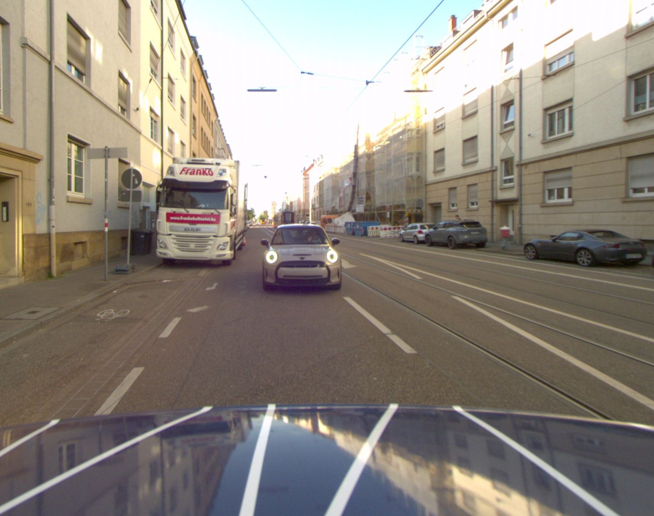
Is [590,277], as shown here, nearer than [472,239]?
Yes

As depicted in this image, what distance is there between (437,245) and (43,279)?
2179cm

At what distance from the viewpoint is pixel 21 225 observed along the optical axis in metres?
7.06

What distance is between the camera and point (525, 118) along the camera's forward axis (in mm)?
21100

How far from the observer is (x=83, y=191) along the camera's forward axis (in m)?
10.1

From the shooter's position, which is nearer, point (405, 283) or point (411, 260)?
point (405, 283)

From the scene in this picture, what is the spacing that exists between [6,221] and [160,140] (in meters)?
12.8

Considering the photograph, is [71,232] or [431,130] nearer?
[71,232]

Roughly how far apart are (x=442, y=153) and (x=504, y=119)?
7.30 metres

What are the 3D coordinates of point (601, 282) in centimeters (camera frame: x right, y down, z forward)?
(712, 56, 1093)

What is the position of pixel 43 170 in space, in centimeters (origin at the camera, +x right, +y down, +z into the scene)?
(-696, -213, 771)

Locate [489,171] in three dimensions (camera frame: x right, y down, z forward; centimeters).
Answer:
(996, -558, 2416)

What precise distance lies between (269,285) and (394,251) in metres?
12.9

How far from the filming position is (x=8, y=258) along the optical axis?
6.86 m

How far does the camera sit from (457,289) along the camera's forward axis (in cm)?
902

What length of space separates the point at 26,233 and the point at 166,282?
3.40 m

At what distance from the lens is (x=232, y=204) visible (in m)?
12.0

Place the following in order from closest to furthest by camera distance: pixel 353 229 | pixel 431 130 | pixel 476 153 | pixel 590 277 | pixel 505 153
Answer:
pixel 590 277 < pixel 505 153 < pixel 476 153 < pixel 431 130 < pixel 353 229

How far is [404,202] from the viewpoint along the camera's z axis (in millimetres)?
32567

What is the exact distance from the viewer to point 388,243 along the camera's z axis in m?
27.1

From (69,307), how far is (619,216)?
1964cm

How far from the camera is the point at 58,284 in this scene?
800 centimetres

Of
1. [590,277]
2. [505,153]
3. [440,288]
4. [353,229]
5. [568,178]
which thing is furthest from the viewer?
[353,229]
